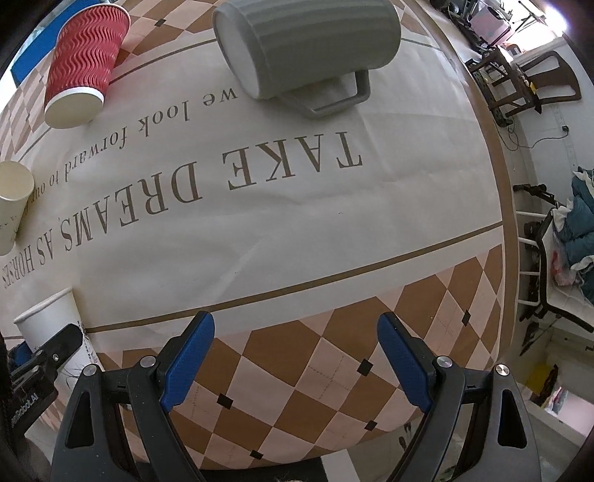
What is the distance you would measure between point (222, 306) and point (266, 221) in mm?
66

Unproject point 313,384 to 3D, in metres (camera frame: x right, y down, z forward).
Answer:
(0.015, 0.108, 0.163)

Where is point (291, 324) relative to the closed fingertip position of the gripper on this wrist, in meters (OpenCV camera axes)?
(-0.004, 0.015, 0.028)

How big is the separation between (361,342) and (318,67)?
194 millimetres

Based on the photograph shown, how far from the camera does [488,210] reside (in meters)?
0.17

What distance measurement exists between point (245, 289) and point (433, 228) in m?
0.16

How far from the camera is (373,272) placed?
0.529ft

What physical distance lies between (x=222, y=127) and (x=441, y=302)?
230 mm

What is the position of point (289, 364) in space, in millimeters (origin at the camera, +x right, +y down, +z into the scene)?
(-4, 86, 159)

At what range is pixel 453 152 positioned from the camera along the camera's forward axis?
0.16 metres

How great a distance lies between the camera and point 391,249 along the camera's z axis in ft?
0.53

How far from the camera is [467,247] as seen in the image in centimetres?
17.2

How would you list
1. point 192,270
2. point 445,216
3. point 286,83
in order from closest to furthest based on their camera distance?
point 286,83, point 192,270, point 445,216

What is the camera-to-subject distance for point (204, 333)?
0.323 ft

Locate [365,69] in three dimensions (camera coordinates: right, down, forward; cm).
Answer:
(5.0, -13.0, 11.9)

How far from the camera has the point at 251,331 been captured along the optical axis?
0.15 m

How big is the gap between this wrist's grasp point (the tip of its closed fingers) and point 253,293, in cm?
3.8

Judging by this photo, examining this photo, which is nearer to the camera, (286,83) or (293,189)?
(286,83)

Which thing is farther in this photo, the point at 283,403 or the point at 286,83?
the point at 283,403

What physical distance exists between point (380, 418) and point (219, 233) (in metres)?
0.23

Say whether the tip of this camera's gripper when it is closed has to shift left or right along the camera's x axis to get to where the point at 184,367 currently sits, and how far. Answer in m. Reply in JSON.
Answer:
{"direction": "left", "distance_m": 0.044}

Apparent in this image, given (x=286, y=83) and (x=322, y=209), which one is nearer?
(x=286, y=83)

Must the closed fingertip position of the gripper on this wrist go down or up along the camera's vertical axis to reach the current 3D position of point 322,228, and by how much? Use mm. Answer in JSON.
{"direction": "up", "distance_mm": 52}

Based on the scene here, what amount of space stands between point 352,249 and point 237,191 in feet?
0.29

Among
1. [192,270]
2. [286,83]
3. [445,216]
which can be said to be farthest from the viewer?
[445,216]

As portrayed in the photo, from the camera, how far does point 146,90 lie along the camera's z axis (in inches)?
4.99

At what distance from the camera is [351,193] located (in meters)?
0.15
